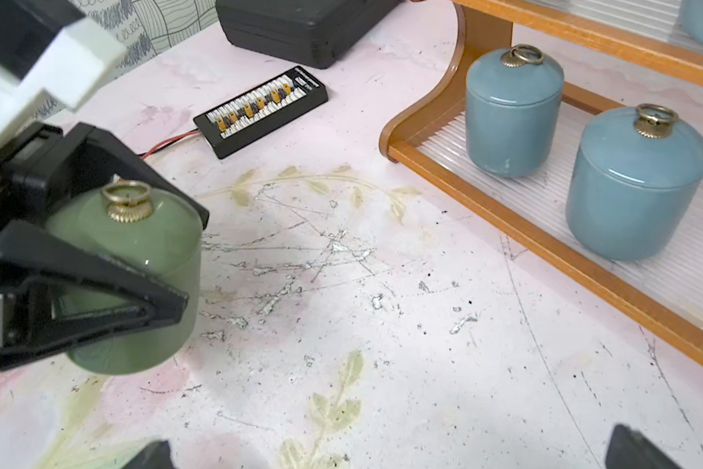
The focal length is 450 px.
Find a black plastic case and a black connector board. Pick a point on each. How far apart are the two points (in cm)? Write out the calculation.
Black plastic case: at (299, 18), depth ~ 53.9 cm
Black connector board: at (273, 103), depth ~ 50.8 cm
Offset in the image plane ~ 10.6 cm
Depth offset = 53.9 - 50.8 = 3.1 cm
Distance = sqrt(offset in the image plane**2 + depth offset**2) = sqrt(10.6**2 + 3.1**2) = 11.0 cm
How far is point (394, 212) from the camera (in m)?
0.40
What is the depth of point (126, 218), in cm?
23.1
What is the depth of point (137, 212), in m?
0.23
